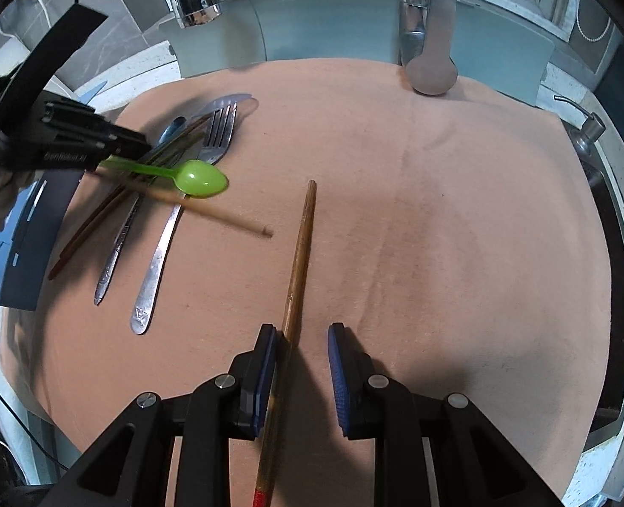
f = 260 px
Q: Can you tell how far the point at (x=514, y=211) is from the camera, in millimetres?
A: 130 mm
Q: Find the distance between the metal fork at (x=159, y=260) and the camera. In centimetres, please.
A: 15.1 cm
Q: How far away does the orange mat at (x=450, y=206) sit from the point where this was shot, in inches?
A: 5.4 in
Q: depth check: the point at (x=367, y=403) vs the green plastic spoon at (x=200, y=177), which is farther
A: The green plastic spoon at (x=200, y=177)
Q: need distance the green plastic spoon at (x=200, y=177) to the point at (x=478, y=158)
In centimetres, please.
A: 19.0 cm
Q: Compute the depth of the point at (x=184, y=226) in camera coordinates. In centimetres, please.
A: 15.7 cm
